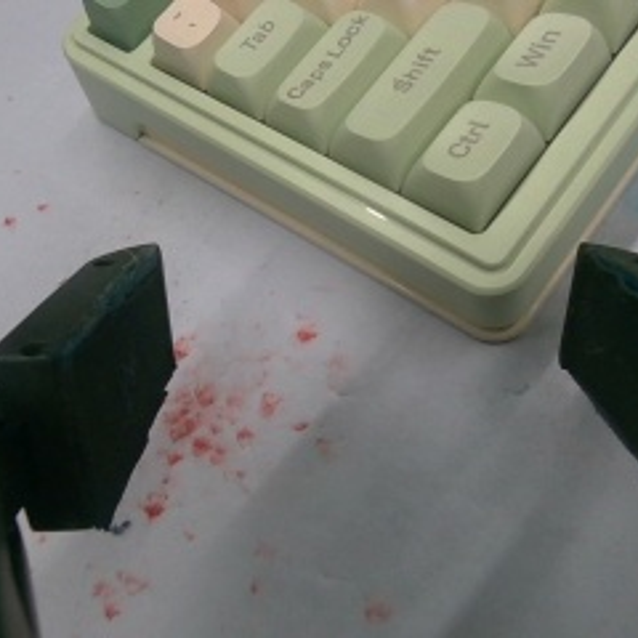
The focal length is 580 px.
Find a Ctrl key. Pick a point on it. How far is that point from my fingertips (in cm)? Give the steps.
Where the fingertips would meet: pixel (363, 294), depth: about 10.8 cm
Ctrl key: pixel (485, 152), depth: about 10.2 cm
Forward = object depth - fingertip depth = 10.2 - 10.8 = -0.6 cm
Right of the fingertips: about 2.1 cm
Down from the fingertips: about -2.5 cm
Total distance = sqrt(forward^2 + right^2 + down^2) = sqrt((-0.6)^2 + 2.1^2 + (-2.5)^2) = 3.3 cm
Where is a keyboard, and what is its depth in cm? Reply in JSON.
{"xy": [434, 128], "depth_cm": 11.1}
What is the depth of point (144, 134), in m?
0.17
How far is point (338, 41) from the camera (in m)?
0.12
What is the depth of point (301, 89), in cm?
11.9
